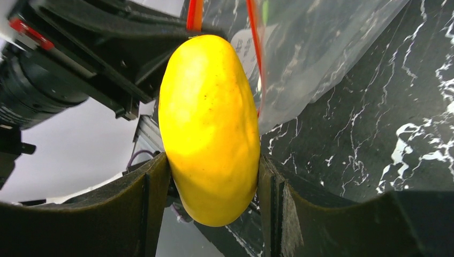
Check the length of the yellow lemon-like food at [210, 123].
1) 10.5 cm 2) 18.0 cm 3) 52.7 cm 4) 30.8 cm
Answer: 1
